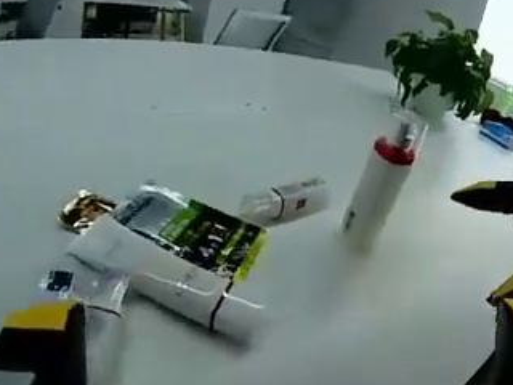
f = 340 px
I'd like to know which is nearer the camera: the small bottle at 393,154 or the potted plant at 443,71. small bottle
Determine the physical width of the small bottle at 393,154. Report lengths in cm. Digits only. 4.3
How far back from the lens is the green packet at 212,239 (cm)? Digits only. 33.5
